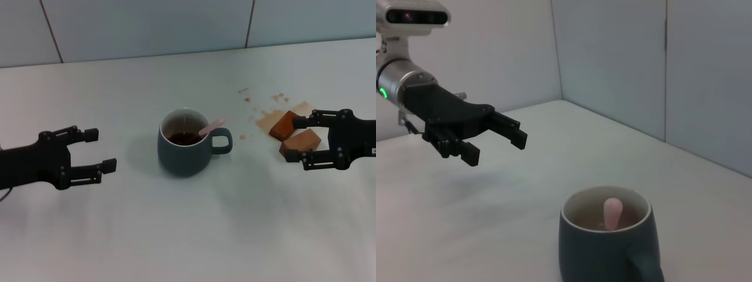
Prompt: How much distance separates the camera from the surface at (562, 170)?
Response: About 0.607 m

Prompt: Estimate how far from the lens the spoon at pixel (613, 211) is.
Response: About 0.346 m

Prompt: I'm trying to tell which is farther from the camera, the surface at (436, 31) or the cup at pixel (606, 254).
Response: The surface at (436, 31)

